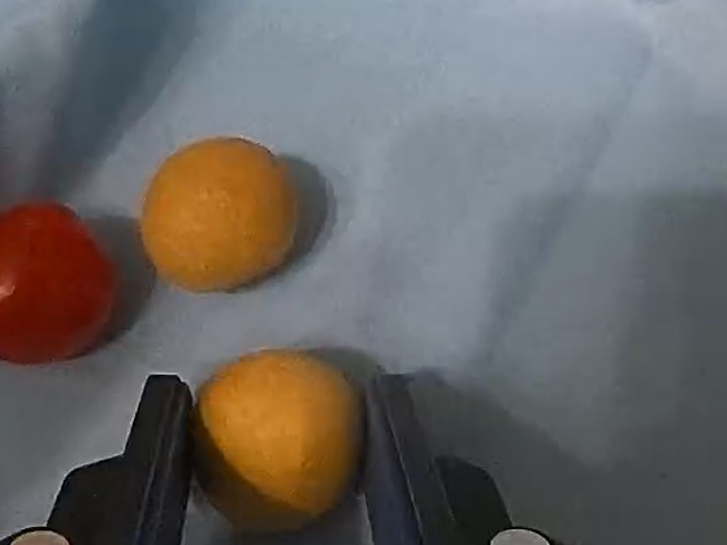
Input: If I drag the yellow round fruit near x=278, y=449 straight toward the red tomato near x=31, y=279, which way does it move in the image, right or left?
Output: Left
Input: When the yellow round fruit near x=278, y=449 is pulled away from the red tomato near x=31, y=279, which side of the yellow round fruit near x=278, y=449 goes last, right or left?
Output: Left
